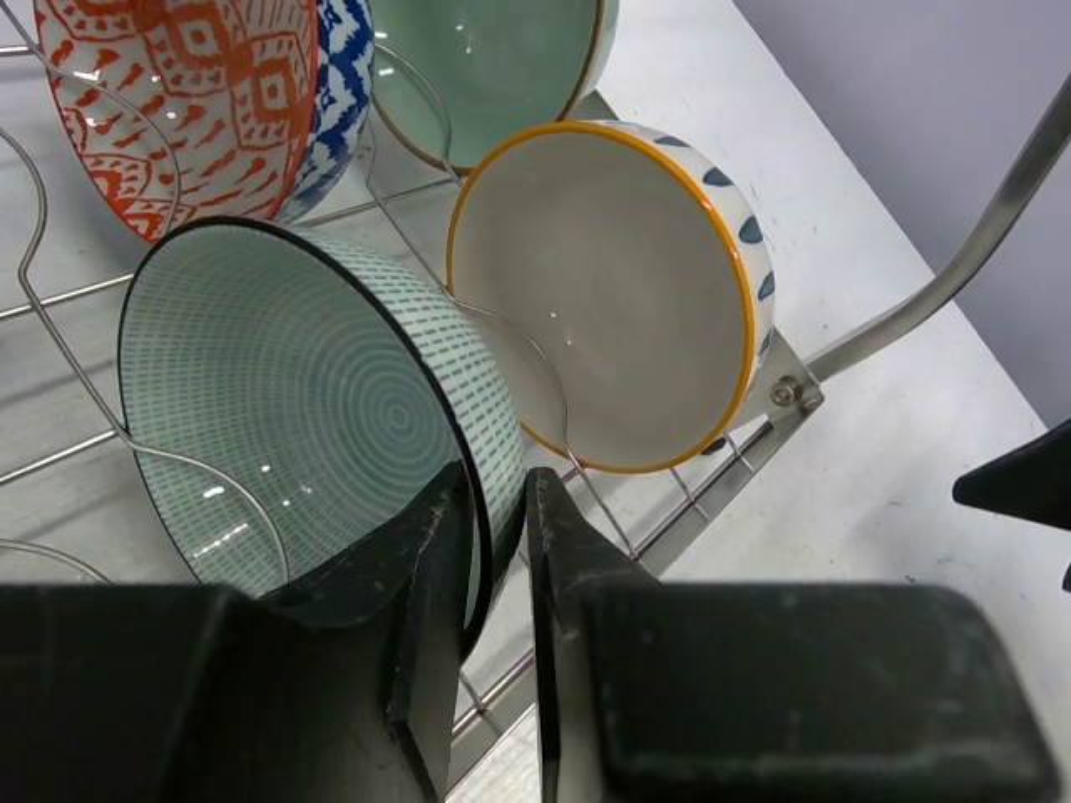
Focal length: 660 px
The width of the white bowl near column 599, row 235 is 3.9 inches.
